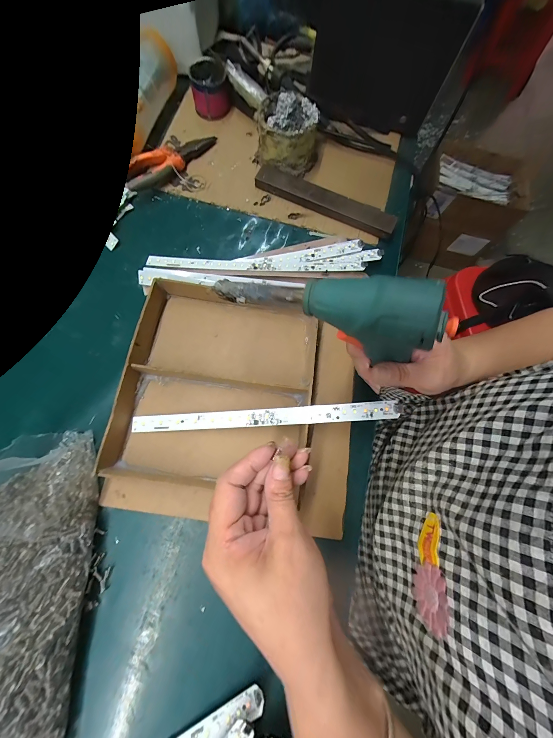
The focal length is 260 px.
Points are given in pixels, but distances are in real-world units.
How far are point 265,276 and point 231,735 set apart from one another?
430mm

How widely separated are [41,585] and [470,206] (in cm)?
131.3

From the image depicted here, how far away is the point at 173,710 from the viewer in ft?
0.763

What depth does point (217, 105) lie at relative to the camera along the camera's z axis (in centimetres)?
40.0

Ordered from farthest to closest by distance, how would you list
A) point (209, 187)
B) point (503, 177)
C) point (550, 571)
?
point (503, 177) > point (209, 187) > point (550, 571)

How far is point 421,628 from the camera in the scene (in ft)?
0.598

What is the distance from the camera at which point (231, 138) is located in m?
0.405

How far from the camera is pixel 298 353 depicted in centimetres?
31.5

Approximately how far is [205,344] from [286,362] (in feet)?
0.339

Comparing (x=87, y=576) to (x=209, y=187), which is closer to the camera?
(x=87, y=576)

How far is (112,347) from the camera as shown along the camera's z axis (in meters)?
0.315

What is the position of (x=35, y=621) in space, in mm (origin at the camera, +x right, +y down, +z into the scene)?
(-198, 207, 213)

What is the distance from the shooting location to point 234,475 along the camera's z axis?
176mm

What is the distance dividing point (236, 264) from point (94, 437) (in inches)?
10.49

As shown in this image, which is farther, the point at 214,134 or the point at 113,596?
the point at 214,134

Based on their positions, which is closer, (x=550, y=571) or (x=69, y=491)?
(x=550, y=571)

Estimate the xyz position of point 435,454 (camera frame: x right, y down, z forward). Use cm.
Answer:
(13.4, 7.2, 21.8)

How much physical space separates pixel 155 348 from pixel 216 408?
110mm

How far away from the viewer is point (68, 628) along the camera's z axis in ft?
0.751

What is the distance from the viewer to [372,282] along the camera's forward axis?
6.67 inches

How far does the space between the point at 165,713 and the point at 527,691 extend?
28.8cm

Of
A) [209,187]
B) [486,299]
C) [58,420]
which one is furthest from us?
[486,299]

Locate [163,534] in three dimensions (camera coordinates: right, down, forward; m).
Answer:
(-0.118, 0.171, 0.269)
